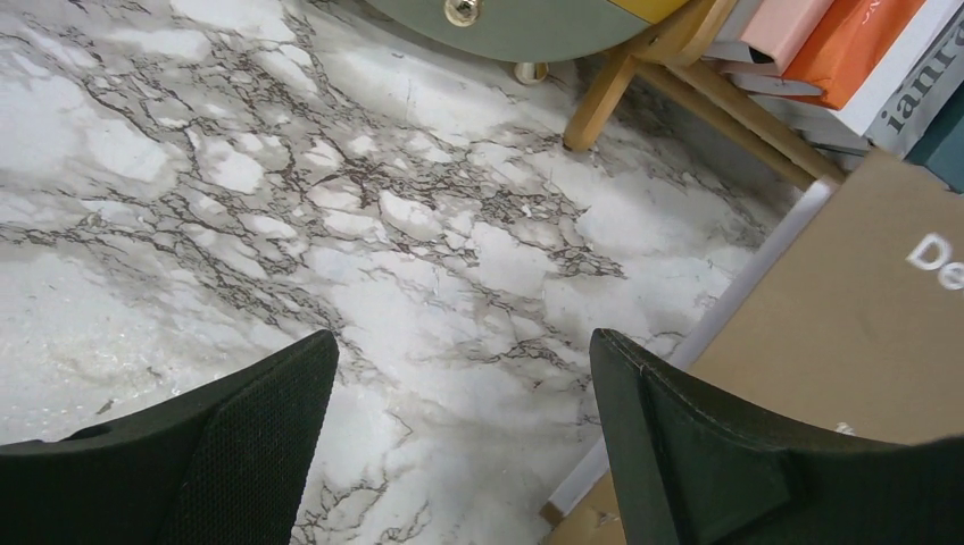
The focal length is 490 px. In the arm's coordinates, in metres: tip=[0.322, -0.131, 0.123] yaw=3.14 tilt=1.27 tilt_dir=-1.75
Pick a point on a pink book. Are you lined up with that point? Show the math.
Pink book: at (764, 45)
Spot straight below the gripper: (357, 384)
Offset right in the picture ≈ 0.157 m
Offset up in the picture ≈ 0.163 m
Picture right, in the arm's axes = (cos(yaw), sin(yaw)) = (cos(3.14), sin(3.14)) = (-1.000, 0.002)
Picture up, in the arm's axes = (-sin(yaw), cos(yaw)) = (-0.002, -1.000)
Move = offset right · picture right + offset up · picture up = 0.157 · (-1.000, 0.002) + 0.163 · (-0.002, -1.000) = (-0.157, -0.163) m
Goal = tip + move = (0.322, -0.131) + (-0.157, -0.163) = (0.165, -0.294) m
Length of the move = √((-0.157)² + (-0.163)²) = 0.226 m
Lined up (within 0.02 m)? 0.226 ≥ 0.02, so no
